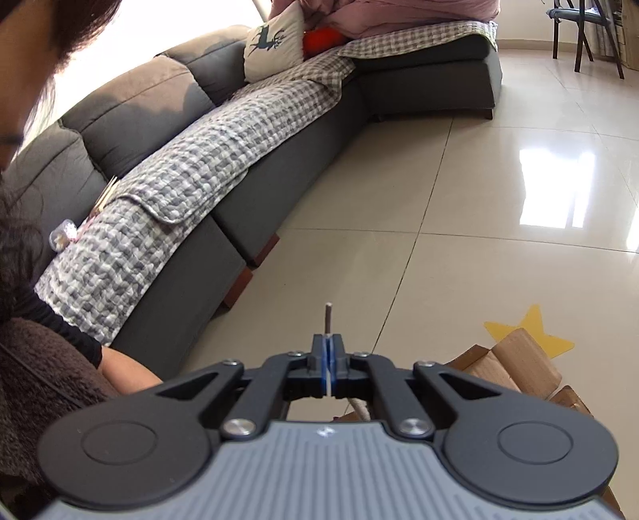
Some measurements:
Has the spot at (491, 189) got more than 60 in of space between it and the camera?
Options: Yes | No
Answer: No
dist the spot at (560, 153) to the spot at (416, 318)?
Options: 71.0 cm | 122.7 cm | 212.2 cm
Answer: 71.0 cm
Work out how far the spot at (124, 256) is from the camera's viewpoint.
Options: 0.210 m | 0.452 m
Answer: 0.452 m
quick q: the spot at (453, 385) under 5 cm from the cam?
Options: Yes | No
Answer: No
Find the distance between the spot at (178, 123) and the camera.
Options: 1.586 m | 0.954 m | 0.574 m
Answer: 0.954 m
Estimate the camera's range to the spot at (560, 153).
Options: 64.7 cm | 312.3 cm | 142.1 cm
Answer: 64.7 cm
